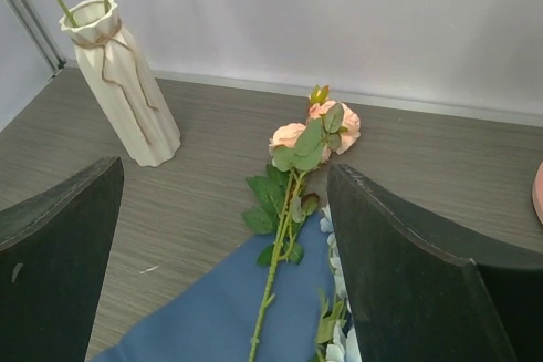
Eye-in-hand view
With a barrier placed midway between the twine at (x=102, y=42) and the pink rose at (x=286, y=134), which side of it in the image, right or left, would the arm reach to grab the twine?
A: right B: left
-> B
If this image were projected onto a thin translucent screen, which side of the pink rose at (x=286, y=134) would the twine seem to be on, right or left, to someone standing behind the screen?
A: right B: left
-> A
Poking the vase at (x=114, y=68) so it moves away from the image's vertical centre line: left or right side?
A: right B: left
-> A
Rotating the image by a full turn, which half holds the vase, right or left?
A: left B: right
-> A
